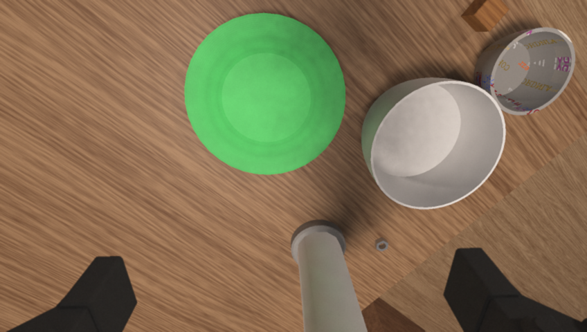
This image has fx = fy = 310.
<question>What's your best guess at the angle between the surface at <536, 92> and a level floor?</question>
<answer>78 deg</answer>
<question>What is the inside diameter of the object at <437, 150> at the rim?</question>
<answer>16 centimeters</answer>
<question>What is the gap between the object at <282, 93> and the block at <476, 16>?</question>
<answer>16 centimeters</answer>
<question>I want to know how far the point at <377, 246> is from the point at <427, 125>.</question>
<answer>21 centimeters</answer>
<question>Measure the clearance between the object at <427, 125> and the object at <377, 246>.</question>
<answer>11 centimeters</answer>
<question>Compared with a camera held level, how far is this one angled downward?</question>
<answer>67 deg</answer>
